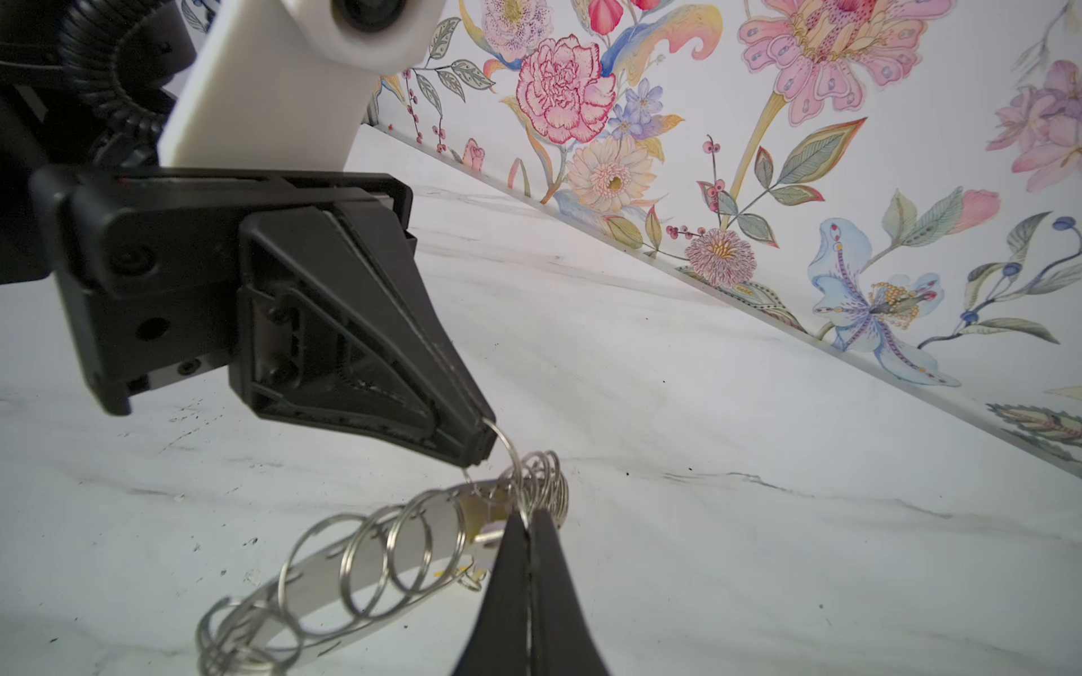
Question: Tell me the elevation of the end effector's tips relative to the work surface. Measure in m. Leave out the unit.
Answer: 0.234

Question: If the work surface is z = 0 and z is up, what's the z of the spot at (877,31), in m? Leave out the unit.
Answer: 0.280

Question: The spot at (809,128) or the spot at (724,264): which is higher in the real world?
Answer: spot at (809,128)

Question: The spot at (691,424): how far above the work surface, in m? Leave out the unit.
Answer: 0.000

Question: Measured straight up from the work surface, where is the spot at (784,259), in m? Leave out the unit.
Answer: 0.061

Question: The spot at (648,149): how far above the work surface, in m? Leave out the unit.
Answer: 0.123

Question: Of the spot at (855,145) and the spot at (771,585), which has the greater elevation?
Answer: spot at (855,145)

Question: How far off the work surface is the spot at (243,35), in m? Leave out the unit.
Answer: 0.310

